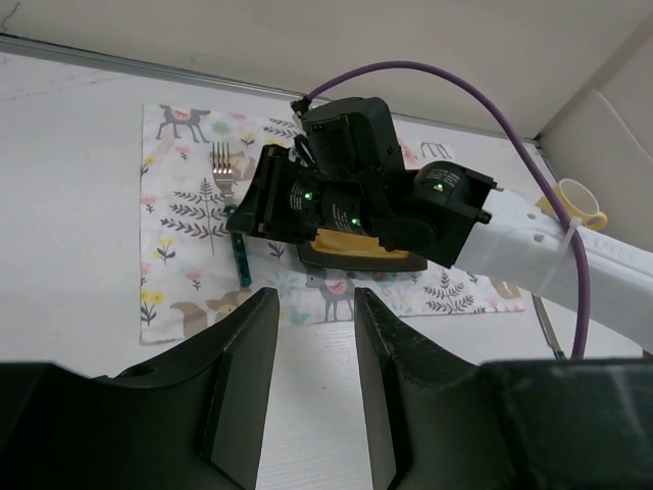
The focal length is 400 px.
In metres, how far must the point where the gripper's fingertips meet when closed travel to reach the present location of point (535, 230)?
0.219

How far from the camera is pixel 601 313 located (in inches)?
11.61

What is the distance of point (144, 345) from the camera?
1.307ft

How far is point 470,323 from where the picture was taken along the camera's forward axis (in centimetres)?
57.0

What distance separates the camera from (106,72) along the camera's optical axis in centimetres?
58.0

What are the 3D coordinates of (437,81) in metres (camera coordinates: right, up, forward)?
(0.212, 0.333, 0.779)

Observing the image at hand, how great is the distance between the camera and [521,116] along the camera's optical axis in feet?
3.015

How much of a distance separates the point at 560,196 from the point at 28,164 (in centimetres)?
76.6

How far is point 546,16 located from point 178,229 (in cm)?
73.2

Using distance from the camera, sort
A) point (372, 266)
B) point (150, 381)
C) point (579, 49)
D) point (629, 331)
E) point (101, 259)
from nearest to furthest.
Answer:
point (150, 381) < point (629, 331) < point (101, 259) < point (372, 266) < point (579, 49)

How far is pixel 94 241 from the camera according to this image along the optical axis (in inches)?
17.16

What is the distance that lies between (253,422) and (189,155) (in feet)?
1.670

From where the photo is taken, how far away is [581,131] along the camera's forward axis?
2.967ft

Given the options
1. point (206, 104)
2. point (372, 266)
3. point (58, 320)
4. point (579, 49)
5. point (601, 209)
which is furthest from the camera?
point (601, 209)

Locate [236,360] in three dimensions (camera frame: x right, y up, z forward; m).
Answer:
(-0.020, -0.024, 0.086)

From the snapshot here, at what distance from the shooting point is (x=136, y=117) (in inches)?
21.74

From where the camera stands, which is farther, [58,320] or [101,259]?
[101,259]

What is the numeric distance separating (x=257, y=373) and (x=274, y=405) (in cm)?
33.4

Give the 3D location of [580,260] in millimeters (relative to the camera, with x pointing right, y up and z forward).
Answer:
(178, -7, 280)

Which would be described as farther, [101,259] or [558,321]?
[558,321]

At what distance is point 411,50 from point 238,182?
1.353ft

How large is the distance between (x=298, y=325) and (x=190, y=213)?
0.194 m

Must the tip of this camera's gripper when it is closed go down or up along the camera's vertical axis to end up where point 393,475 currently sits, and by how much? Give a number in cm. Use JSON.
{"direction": "down", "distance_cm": 2.6}

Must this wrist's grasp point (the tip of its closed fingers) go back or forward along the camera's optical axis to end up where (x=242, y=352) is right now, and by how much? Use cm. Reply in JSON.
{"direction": "back", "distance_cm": 5.8}

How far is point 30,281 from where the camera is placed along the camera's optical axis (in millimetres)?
392

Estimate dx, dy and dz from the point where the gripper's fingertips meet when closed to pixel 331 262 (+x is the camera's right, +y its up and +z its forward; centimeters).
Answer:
(0.8, 0.1, 36.4)

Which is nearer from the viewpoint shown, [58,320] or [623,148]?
[58,320]
